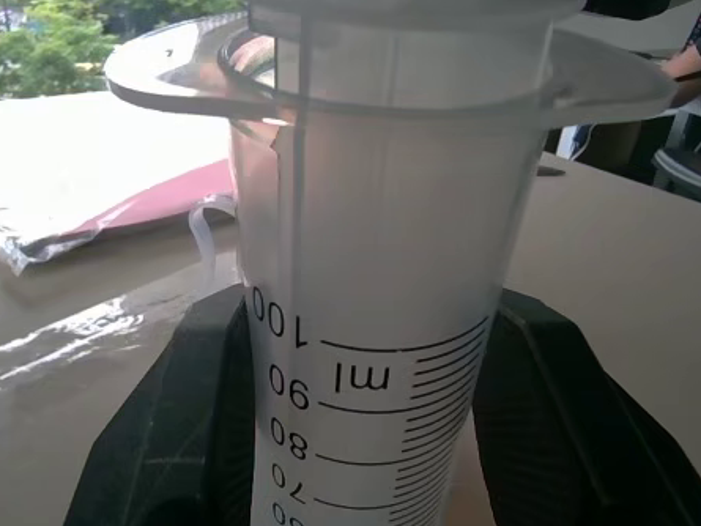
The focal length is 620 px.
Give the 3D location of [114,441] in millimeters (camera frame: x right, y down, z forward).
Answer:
(-25, 19, 63)

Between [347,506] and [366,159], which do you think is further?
[347,506]

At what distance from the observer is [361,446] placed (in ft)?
0.258

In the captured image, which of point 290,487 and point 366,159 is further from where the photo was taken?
point 290,487

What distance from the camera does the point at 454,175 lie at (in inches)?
2.57

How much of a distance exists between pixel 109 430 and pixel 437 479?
0.047 m

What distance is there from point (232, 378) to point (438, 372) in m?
0.025

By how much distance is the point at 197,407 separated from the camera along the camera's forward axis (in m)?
0.064

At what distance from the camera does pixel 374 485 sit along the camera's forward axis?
0.082 meters

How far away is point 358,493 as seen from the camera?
0.083 meters

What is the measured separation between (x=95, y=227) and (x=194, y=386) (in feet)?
1.153

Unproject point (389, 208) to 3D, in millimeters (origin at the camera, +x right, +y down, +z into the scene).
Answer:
(4, -6, 65)

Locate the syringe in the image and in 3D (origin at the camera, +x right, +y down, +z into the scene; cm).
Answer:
(374,408), at (0.3, 1.8, 7.6)

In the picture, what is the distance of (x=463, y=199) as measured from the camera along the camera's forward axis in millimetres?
67

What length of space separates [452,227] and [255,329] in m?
0.029

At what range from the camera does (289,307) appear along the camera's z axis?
0.236 feet

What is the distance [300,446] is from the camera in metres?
0.081
